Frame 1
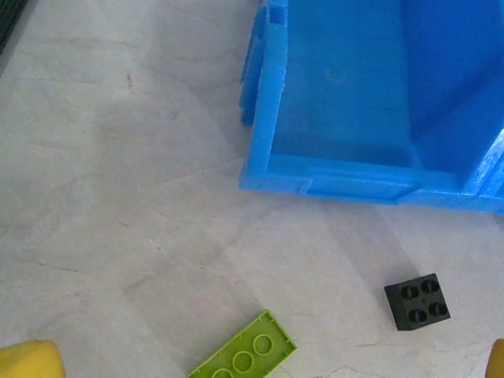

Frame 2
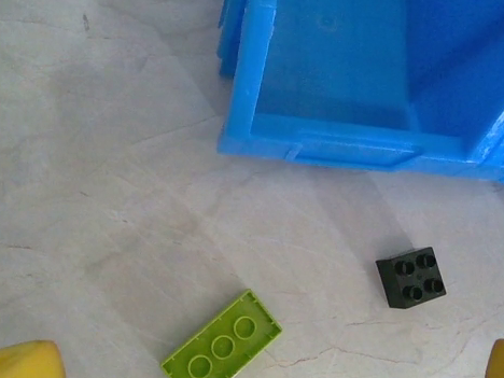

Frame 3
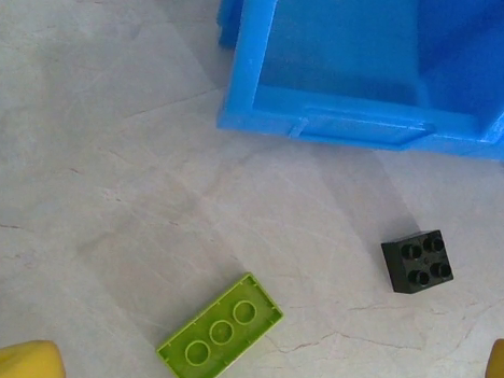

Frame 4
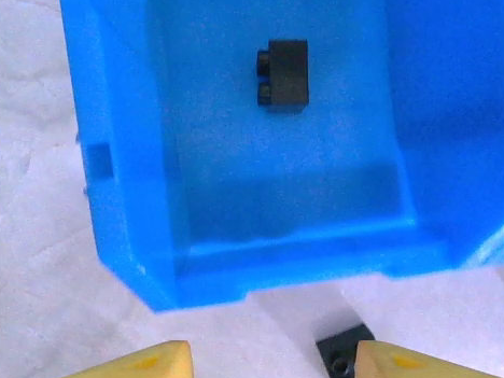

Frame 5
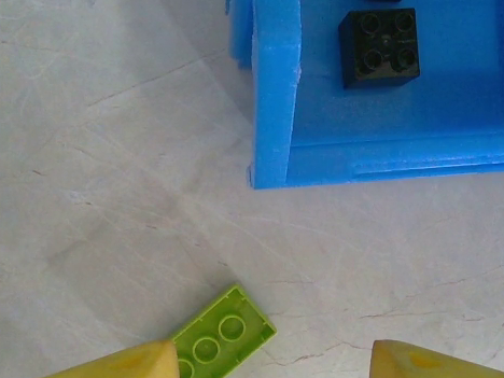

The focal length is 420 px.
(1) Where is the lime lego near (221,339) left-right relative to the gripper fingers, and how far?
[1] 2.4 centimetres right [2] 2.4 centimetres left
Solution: 2
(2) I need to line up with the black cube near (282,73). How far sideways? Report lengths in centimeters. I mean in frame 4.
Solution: 0.6 centimetres right
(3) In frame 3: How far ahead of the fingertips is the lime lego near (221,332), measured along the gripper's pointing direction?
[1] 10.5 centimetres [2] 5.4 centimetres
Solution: 1
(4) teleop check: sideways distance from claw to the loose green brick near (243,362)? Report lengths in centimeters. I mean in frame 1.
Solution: 1.8 centimetres left
